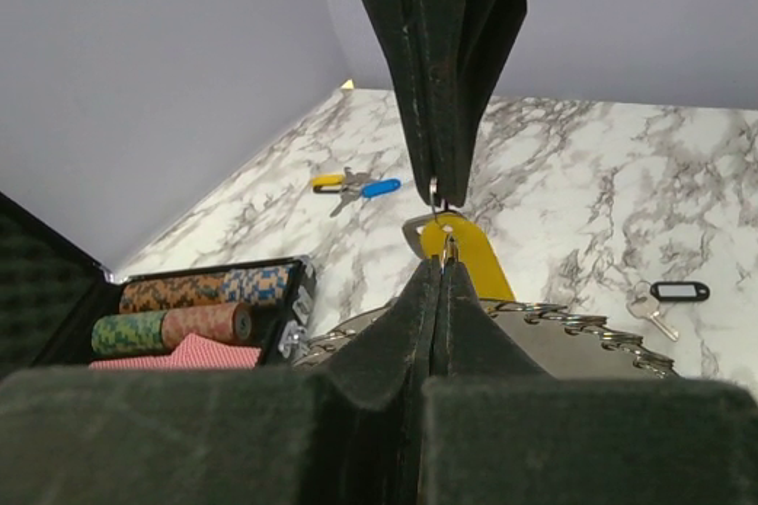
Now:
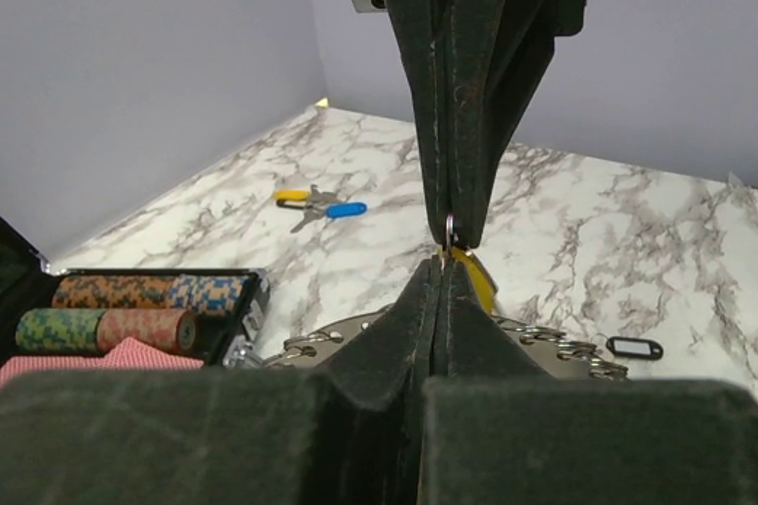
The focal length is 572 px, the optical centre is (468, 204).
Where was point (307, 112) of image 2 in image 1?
[334, 96]
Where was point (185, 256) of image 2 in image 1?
[234, 252]
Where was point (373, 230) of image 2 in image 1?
[408, 204]
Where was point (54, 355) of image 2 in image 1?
[128, 357]
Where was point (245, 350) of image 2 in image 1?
[297, 334]
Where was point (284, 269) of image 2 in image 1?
[327, 253]
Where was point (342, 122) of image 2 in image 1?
[368, 102]
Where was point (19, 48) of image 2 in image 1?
[53, 75]
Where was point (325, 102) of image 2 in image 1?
[350, 84]
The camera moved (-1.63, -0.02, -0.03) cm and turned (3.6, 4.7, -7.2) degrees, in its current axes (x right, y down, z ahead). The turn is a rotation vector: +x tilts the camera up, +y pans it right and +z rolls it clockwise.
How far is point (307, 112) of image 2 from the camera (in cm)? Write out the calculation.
In image 1: (334, 96)
Lens distortion: small
Without the rotation = (334, 96) rotated by (-3.6, -4.7, 7.2) degrees = (298, 112)
Disparity in x = 298 − 307 = -9 px, too small to triangulate
Estimated depth ≈ 93.6 cm
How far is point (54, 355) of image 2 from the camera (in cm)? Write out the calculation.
In image 1: (128, 357)
Lens distortion: small
Without the rotation = (128, 357) rotated by (-3.6, -4.7, 7.2) degrees = (34, 355)
Disparity in x = 34 − 54 = -20 px
Pixels from centre = 34 − 468 = -434 px
Depth = (focal length × move right − pixels from centre × move ahead) / disparity = (572 × (-1.63) − (-434) × (-0.03)) / (-20) = (-932.36 − 13.02) / (-20) = -945.38 / (-20) = 47.3 cm
